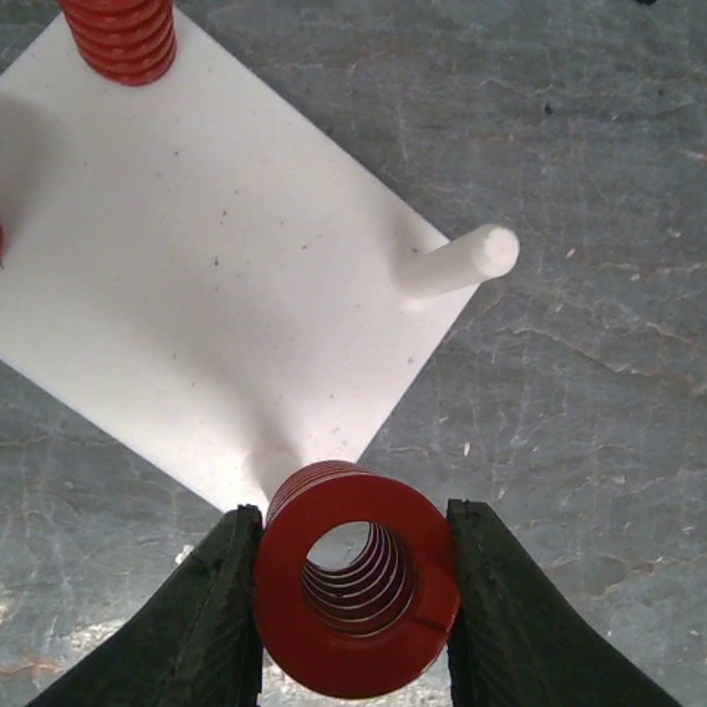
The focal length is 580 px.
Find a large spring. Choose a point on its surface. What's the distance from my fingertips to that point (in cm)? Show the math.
Where the fingertips would meet: pixel (367, 561), depth ≈ 9.5 cm
Large spring: pixel (124, 37), depth ≈ 15.8 cm
Forward = object depth − fingertip depth = 15.8 − 9.5 = 6.3 cm
Right of the fingertips ≈ -6.7 cm
Down from the fingertips ≈ -12.3 cm
Straight-line distance = √(forward² + right² + down²) = √(6.3² + (-6.7)² + (-12.3)²) = 15.4 cm
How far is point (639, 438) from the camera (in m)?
0.241
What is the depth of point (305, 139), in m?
0.198
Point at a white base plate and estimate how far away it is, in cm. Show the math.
Location: (196, 283)
Edges: (71, 407), (285, 104)
Size in pixels = √((285 − 71)² + (407 − 104)²) = 371 px
True size ≈ 12.3 cm
Distance from the camera = focal length × true size / size in pixels = 580 × 12.3 / 371 = 19.2 cm
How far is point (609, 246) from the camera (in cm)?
24.1
